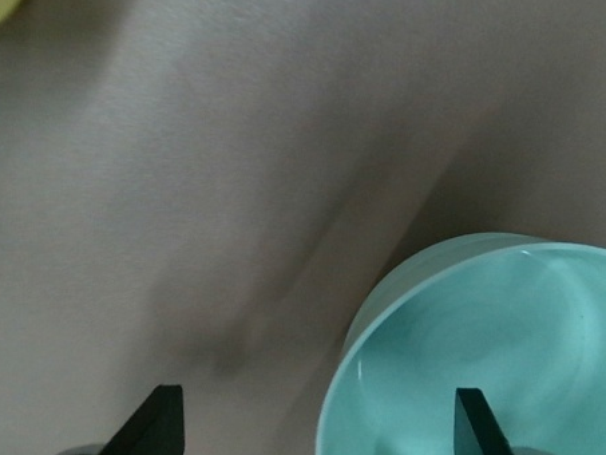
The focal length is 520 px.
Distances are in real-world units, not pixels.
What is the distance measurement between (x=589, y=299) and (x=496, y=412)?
0.057 meters

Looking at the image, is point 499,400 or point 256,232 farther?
point 499,400

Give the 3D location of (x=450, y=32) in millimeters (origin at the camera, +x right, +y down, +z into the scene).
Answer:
(46, -61, 155)

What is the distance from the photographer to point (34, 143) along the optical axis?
0.535 ft

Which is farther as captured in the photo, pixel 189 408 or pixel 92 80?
pixel 189 408

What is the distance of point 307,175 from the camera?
0.550 feet

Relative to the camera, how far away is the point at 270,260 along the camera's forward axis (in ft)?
0.577

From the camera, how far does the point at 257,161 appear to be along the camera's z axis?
0.166m

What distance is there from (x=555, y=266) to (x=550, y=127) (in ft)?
0.162

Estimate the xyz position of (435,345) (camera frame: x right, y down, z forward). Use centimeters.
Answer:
(4.8, 4.3, 18.7)

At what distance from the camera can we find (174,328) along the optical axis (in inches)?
7.18

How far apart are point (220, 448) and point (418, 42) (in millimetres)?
159

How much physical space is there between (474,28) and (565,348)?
0.122m

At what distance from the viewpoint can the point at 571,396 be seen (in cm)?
19.4

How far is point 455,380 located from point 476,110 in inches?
3.94

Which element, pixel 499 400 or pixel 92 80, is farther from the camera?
pixel 499 400

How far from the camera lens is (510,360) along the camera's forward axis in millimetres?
191

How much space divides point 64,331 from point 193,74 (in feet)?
0.314

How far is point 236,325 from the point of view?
183 mm

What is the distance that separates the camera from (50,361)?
18.5 cm

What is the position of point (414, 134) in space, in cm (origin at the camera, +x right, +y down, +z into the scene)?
(3.6, -3.0, 16.4)
